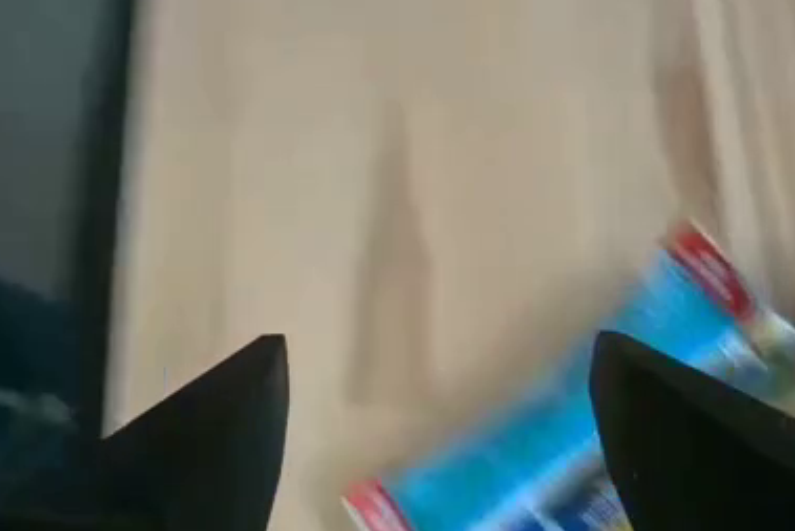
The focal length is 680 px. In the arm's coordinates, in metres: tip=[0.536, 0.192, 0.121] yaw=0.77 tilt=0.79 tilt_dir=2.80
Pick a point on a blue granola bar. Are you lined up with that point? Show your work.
Blue granola bar: pixel (544, 462)
Going straight down, the gripper lands at: (560, 409)
Gap right in the image: about -0.005 m
Gap up in the image: about -0.015 m
Image right, in the arm's axes = (cos(yaw), sin(yaw)) = (cos(0.77), sin(0.77)) = (0.718, 0.696)
Image up, in the arm's axes = (-sin(yaw), cos(yaw)) = (-0.696, 0.718)
Move = gap right * image right + gap up * image up = -0.005 * (0.718, 0.696) + (-0.015) * (-0.696, 0.718) = (0.007, -0.014) m
New position = tip + move = (0.536, 0.192) + (0.007, -0.014) = (0.543, 0.178) m
Distance to move = sqrt(0.007^2 + (-0.014)^2) = 0.016 m
Lined up (within 0.02 m)? 0.016 < 0.02, so yes
